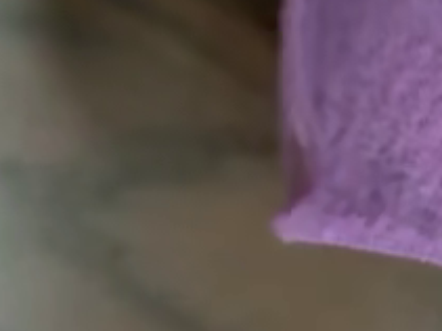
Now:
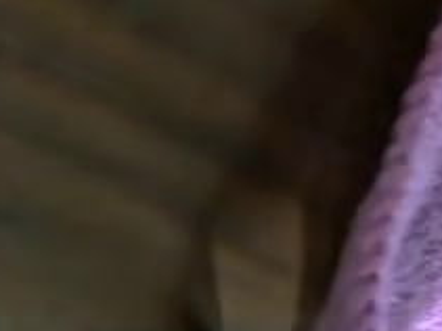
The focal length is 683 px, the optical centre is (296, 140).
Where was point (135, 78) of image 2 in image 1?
out of view
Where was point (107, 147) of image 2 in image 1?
out of view
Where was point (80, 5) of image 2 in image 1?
out of view
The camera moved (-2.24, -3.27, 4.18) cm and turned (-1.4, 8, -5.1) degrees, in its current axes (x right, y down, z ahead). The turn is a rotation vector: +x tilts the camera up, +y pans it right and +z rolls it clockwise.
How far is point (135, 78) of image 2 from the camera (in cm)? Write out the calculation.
Same point in image 1: out of view, so can't triangulate
Depth ≈ 6.8 cm
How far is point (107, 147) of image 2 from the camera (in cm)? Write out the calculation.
Same point in image 1: out of view, so can't triangulate
Depth ≈ 7.1 cm
